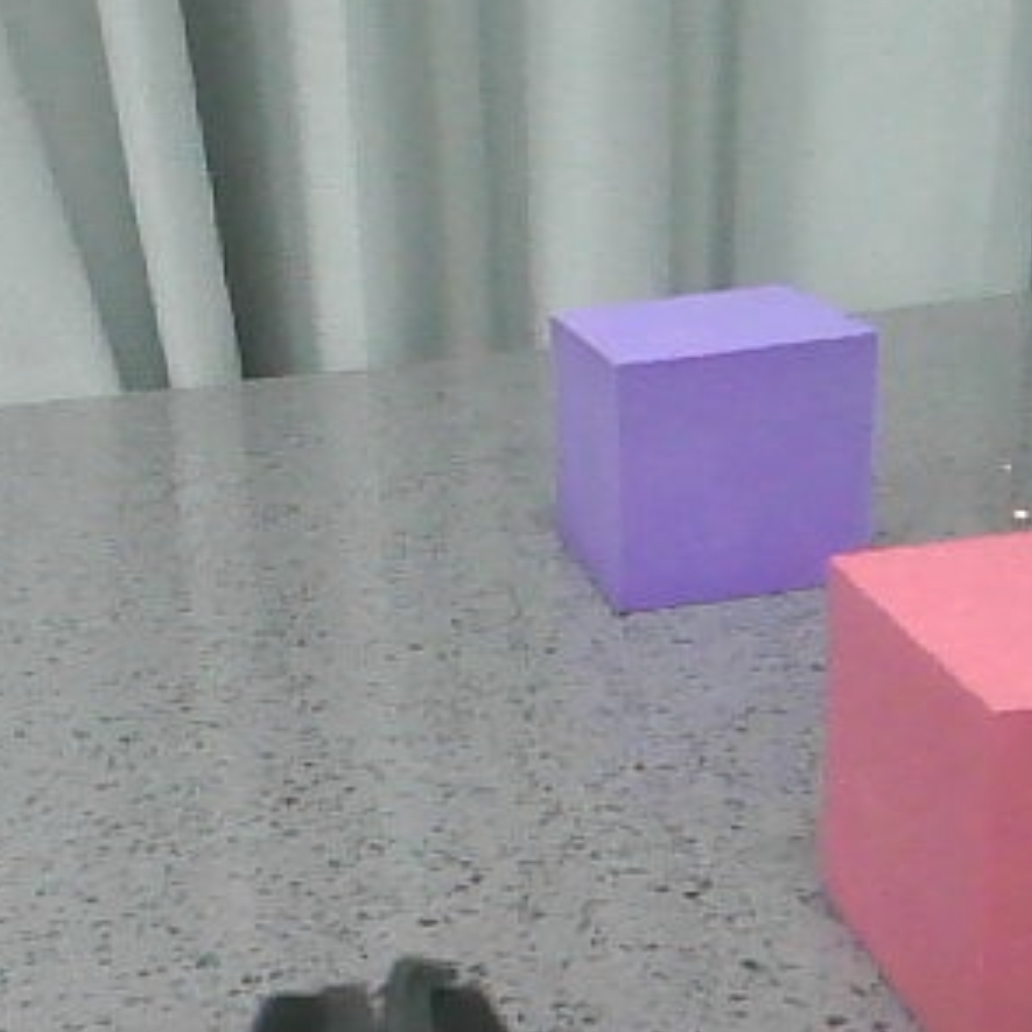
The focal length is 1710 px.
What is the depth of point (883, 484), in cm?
47.1
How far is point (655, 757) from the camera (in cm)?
33.5
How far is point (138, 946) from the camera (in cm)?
28.8
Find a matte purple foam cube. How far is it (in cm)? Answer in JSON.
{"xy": [711, 467], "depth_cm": 38.9}
